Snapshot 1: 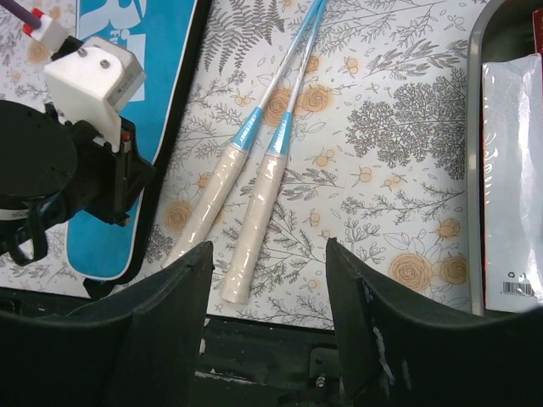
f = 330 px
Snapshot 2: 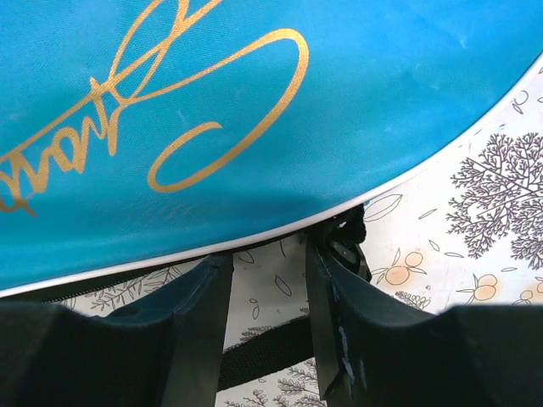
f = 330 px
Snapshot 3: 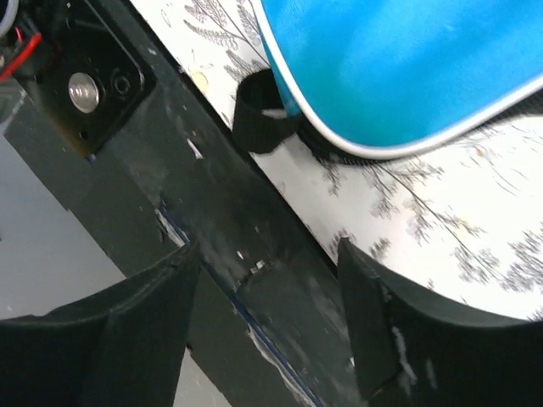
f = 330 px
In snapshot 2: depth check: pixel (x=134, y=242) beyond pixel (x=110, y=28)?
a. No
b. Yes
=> b.
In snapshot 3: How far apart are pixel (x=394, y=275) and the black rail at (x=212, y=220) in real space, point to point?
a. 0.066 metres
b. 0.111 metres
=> b.
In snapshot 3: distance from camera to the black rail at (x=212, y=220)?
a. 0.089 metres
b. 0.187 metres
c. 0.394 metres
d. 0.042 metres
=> b.
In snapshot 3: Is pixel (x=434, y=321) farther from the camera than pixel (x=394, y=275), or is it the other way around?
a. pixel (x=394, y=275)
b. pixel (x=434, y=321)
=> a.
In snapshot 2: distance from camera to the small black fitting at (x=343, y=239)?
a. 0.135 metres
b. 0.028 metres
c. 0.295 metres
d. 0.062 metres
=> a.
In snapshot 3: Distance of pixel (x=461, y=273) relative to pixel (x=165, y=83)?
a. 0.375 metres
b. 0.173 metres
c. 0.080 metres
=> b.
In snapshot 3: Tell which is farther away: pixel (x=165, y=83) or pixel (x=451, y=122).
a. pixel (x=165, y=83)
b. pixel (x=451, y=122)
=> a.
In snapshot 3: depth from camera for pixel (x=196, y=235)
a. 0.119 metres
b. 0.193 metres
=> b.
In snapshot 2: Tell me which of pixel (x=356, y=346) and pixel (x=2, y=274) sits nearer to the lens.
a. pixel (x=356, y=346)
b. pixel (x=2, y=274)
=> a.
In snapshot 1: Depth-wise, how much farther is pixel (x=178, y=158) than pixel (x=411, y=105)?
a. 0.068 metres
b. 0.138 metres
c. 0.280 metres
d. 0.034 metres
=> a.
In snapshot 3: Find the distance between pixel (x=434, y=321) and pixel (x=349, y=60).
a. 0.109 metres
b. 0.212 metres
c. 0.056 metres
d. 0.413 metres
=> a.
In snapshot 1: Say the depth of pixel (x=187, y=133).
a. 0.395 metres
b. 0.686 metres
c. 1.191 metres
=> a.
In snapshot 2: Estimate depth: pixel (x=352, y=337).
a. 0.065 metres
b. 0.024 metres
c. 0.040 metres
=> a.
